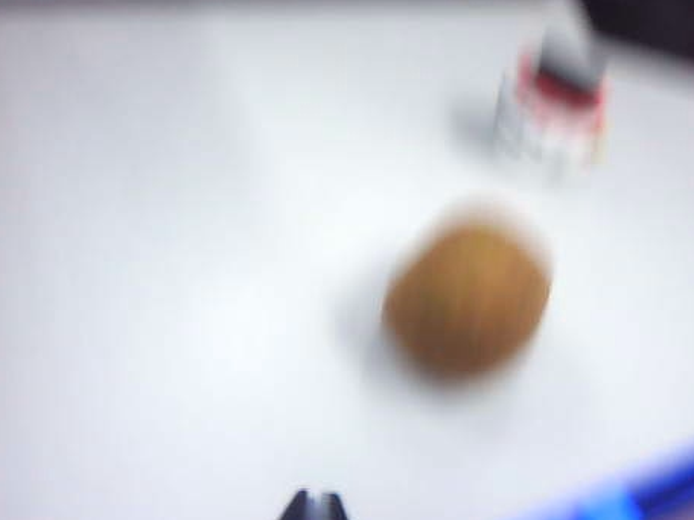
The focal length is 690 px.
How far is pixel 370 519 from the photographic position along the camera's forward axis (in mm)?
213

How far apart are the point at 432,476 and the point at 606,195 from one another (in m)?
0.20

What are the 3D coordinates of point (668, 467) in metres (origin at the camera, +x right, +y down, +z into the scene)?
(0.120, 0.077, 0.256)

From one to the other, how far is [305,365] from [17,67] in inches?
7.01

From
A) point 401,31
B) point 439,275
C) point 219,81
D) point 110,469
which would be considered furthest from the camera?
point 401,31

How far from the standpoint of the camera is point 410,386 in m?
0.25

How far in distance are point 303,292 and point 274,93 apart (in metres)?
0.12

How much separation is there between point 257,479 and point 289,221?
0.352 ft

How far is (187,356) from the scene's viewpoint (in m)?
0.23

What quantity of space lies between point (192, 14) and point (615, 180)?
24.1 cm

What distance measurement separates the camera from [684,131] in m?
0.43

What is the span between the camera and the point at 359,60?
37.3cm

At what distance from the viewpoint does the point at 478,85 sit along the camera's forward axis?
0.39 metres

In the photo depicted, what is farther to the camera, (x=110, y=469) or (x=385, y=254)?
(x=385, y=254)

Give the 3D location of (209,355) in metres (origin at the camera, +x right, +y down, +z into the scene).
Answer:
(-0.045, 0.031, 0.233)

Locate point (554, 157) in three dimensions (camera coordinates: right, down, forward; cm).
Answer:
(10.9, -5.4, 35.5)

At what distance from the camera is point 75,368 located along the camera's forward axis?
8.57 inches

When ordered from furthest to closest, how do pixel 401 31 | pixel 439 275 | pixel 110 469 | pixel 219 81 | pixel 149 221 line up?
1. pixel 401 31
2. pixel 219 81
3. pixel 149 221
4. pixel 439 275
5. pixel 110 469

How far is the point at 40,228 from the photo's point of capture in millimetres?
246

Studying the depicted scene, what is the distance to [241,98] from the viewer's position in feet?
1.06

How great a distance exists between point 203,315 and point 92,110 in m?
0.11

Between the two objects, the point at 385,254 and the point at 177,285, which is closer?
the point at 177,285
